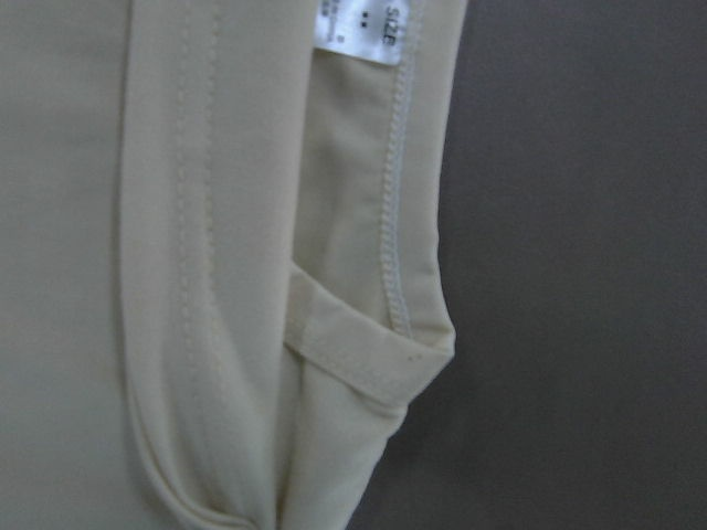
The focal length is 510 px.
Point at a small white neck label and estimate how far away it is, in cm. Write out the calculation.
Pixel: (357, 28)
Edge pixels: (315, 32), (405, 32)
Apparent size = 405 - 315 = 90 px
Actual size ≈ 2.4 cm
Distance = focal length · actual size / apparent size = 510 · 2.4 / 90 = 13.6 cm
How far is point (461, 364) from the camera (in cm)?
15.2
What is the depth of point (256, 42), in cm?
12.4
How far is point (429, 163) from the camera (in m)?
0.14
